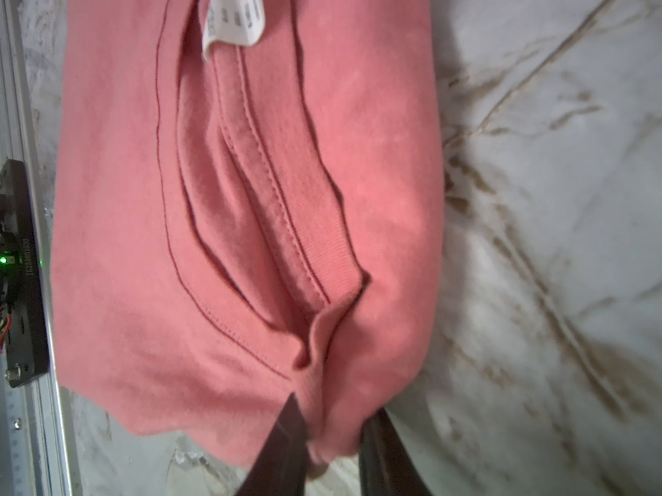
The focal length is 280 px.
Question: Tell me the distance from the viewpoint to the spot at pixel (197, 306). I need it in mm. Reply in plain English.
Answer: The distance between the lens and the spot at pixel (197, 306) is 119 mm.

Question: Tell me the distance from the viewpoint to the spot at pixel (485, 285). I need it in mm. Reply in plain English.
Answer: The distance from the camera to the spot at pixel (485, 285) is 85 mm.

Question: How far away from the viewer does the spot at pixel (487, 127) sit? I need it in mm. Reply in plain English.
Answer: Along the camera's viewing axis, the spot at pixel (487, 127) is 85 mm out.

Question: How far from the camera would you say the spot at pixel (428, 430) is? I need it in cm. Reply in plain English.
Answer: The camera is separated from the spot at pixel (428, 430) by 9.3 cm.

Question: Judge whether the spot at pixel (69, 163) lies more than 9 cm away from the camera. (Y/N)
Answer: Y

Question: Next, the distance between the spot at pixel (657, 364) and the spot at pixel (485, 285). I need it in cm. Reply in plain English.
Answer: Straight-line distance, the spot at pixel (657, 364) to the spot at pixel (485, 285): 4.0 cm.

